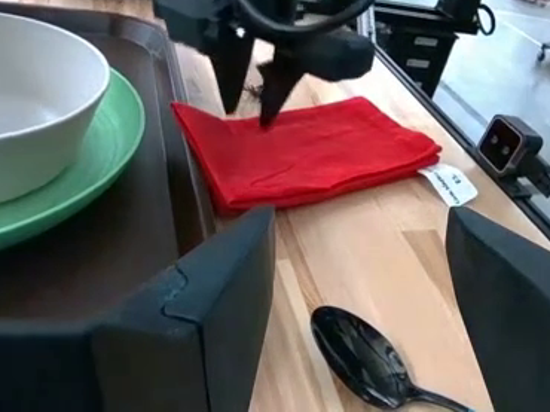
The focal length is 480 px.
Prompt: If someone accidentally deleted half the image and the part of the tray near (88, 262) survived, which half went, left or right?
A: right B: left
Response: A: right

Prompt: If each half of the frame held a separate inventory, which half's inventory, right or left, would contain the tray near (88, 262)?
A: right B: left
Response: B: left

